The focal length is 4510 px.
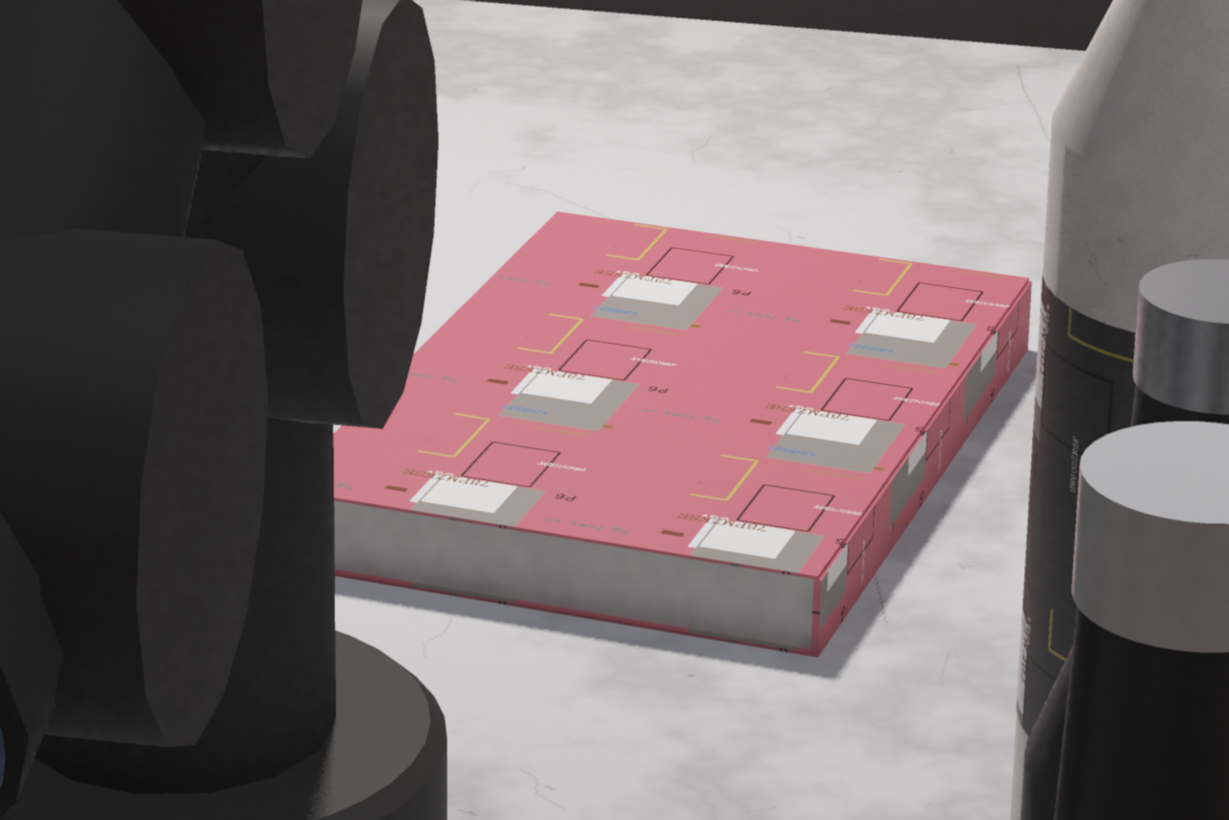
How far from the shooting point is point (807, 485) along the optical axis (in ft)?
3.971

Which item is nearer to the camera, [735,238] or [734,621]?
[734,621]

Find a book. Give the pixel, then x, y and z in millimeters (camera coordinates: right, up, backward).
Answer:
(677, 430), at (17, -6, -1242)

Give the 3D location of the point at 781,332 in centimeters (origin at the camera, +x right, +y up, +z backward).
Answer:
(4.8, 2.2, -130.8)

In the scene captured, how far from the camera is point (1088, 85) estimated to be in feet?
3.226

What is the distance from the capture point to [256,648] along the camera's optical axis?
39.94 inches

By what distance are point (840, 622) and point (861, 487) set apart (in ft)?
0.142

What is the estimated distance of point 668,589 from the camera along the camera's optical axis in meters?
1.177

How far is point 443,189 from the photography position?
147.5 centimetres

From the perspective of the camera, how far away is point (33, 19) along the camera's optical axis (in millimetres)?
855

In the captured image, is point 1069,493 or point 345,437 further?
point 345,437

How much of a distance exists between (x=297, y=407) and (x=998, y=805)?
0.222 metres

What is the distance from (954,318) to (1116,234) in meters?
0.345

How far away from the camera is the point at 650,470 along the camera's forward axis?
3.994ft

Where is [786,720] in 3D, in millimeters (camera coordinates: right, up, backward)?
(43, -78, -1135)

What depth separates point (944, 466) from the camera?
127.5 cm

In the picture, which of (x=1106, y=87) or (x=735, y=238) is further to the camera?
(x=735, y=238)

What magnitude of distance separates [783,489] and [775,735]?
3.96 inches
